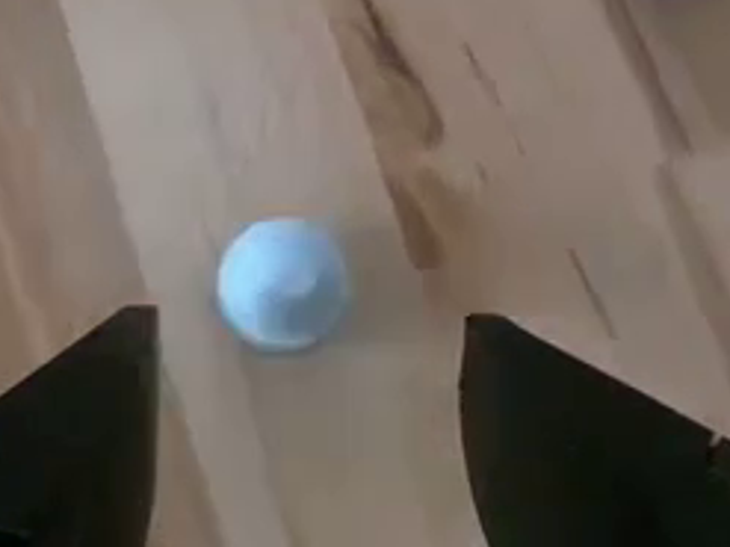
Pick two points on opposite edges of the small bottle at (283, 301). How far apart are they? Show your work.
Physical size ≈ 1.9 cm
Edges: (283, 217), (283, 350)
Apparent size = 350 - 217 = 133 px
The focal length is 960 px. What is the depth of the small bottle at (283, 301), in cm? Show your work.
Depth = focal length * physical size / apparent size = 960 * 1.9 / 133 = 13.7 cm
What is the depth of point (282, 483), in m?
0.157
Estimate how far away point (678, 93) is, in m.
0.168
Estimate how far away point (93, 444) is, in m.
0.077
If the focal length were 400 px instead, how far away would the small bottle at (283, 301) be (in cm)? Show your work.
Depth = focal length * physical size / apparent size = 400 * 1.9 / 133 = 5.7 cm
